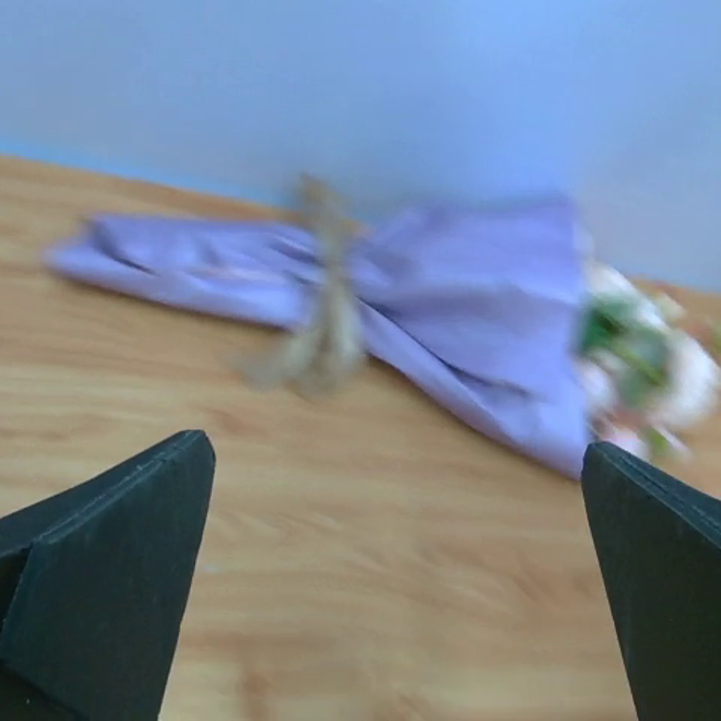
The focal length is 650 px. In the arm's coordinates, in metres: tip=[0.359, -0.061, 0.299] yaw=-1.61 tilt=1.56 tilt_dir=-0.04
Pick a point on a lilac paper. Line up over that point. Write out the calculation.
Lilac paper: pixel (466, 277)
Going straight down, the gripper lands at: (263, 707)
Offset right in the image ≈ 0.097 m
Offset up in the image ≈ 0.277 m
Image right, in the arm's axes = (cos(yaw), sin(yaw)) = (cos(-1.61), sin(-1.61)) = (-0.039, -0.999)
Image up, in the arm's axes = (-sin(yaw), cos(yaw)) = (0.999, -0.039)
Move = offset right · image right + offset up · image up = 0.097 · (-0.039, -0.999) + 0.277 · (0.999, -0.039) = (0.273, -0.108) m
New position = tip + move = (0.359, -0.061) + (0.273, -0.108) = (0.632, -0.169) m
Length of the move = √(0.273² + (-0.108)²) = 0.294 m
Lined up before the move (within 0.02 m)? 0.294 ≥ 0.02, so no
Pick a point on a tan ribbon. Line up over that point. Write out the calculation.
Tan ribbon: pixel (320, 353)
Going straight down, the gripper lands at: (263, 707)
Offset right in the image ≈ 0.006 m
Offset up in the image ≈ 0.253 m
Image right, in the arm's axes = (cos(yaw), sin(yaw)) = (cos(-1.61), sin(-1.61)) = (-0.039, -0.999)
Image up, in the arm's axes = (-sin(yaw), cos(yaw)) = (0.999, -0.039)
Move = offset right · image right + offset up · image up = 0.006 · (-0.039, -0.999) + 0.253 · (0.999, -0.039) = (0.253, -0.016) m
New position = tip + move = (0.359, -0.061) + (0.253, -0.016) = (0.612, -0.077) m
Length of the move = √(0.253² + (-0.016)²) = 0.254 m
Lined up before the move (within 0.02 m)? 0.254 ≥ 0.02, so no
